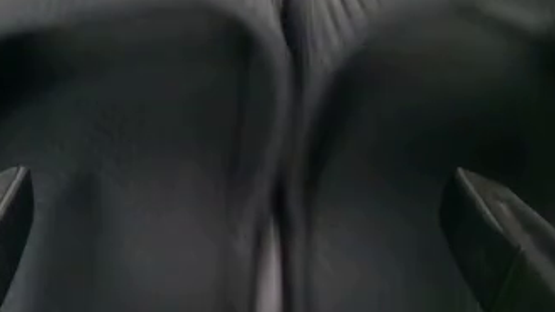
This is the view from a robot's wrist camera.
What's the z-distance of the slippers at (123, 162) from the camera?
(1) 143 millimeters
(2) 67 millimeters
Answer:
1
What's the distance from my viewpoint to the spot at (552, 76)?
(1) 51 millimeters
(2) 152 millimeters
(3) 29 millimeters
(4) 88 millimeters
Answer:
2
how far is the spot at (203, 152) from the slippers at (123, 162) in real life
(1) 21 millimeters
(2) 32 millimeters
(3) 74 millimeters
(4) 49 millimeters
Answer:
1
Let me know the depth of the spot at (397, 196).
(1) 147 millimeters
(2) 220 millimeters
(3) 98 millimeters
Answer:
1
